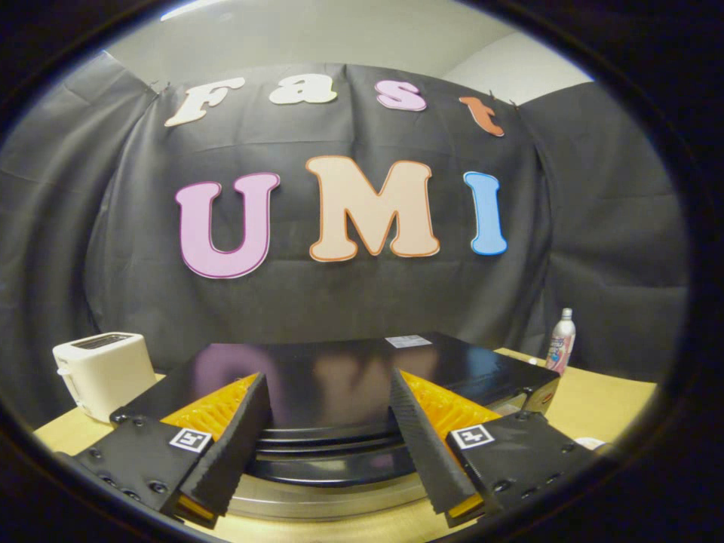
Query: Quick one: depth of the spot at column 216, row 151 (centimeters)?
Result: The camera sees the spot at column 216, row 151 at a depth of 53.0 centimeters.
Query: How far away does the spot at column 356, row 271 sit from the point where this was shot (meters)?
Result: The spot at column 356, row 271 is at a depth of 0.592 meters.
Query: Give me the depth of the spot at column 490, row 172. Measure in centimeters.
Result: In this image, the depth of the spot at column 490, row 172 is roughly 70.0 centimeters.
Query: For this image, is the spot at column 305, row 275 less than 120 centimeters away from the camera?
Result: yep
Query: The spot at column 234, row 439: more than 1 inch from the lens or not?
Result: yep
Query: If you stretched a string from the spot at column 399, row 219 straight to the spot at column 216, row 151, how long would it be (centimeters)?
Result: The Euclidean distance from the spot at column 399, row 219 to the spot at column 216, row 151 measures 55.7 centimeters.
